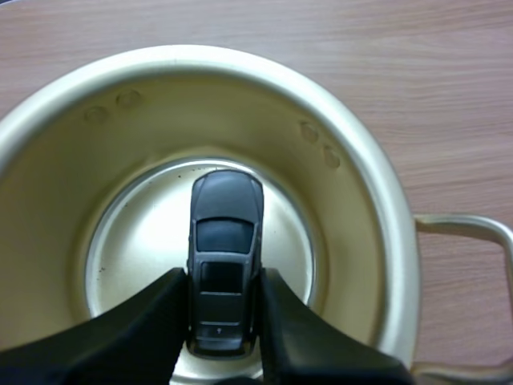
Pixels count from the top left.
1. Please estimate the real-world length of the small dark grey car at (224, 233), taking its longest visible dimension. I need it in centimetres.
6.6 cm
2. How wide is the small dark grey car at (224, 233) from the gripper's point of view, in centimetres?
2.5 cm
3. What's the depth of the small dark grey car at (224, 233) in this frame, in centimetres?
10.3 cm
